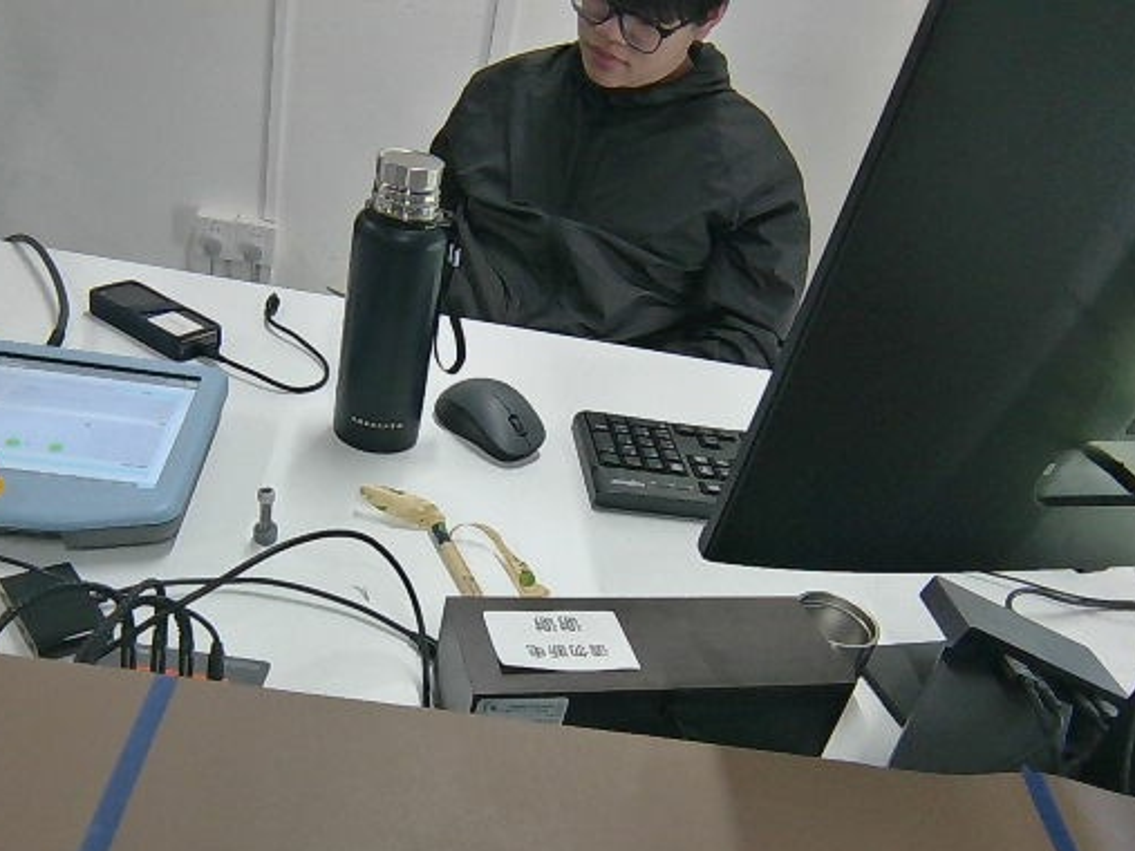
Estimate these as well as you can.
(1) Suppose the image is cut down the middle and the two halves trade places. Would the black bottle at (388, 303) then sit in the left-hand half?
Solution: no
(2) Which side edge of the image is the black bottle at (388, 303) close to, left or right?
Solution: left
